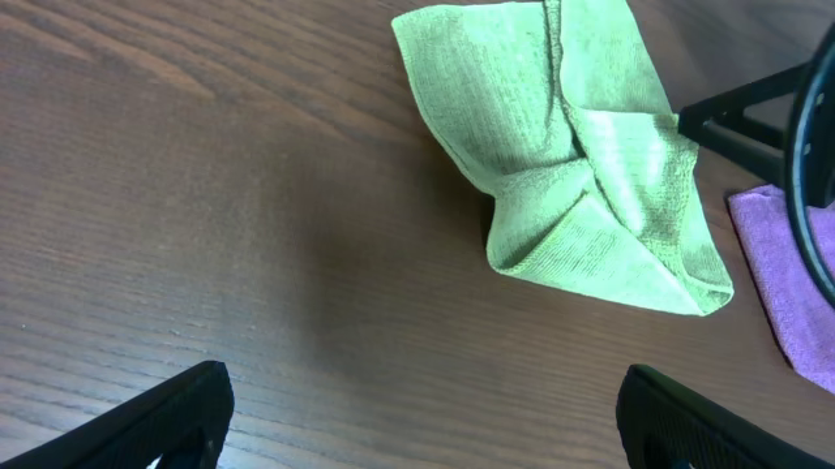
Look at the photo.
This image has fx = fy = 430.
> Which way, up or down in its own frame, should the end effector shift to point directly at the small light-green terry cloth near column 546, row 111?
up
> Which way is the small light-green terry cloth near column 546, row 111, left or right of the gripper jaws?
right
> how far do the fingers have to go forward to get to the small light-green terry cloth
22 cm
